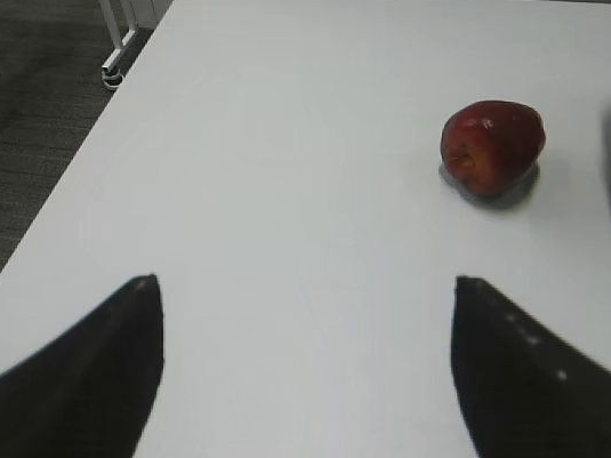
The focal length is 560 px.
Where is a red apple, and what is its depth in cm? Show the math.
Position in the image: (490, 146)
Endpoints: (492, 101), (492, 201)
Span in the image = 201 - 101 = 100 px
True span: about 8.3 cm
Distance = focal length * true span / span in the image = 560 * 8.3 / 100 = 46.5 cm
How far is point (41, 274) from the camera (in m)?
0.428
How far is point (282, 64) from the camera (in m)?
0.603
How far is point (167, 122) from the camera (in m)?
0.544
